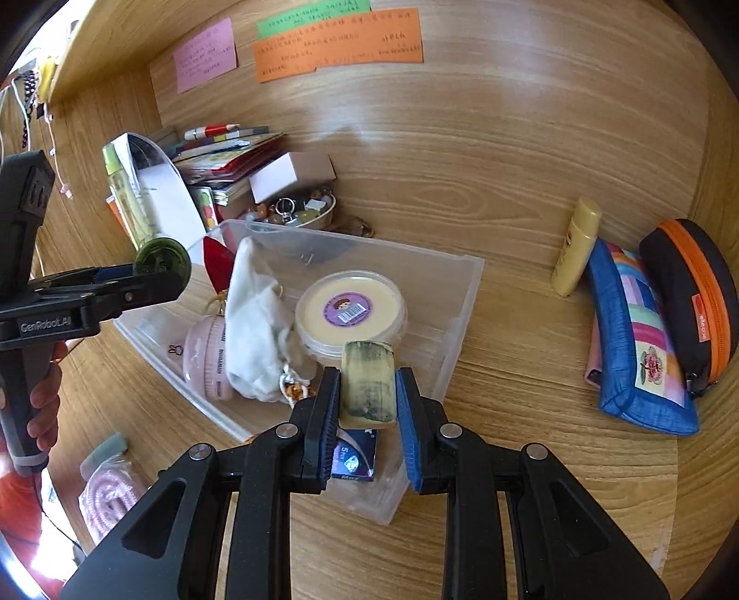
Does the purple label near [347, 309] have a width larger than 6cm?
no
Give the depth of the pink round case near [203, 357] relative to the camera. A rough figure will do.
16cm
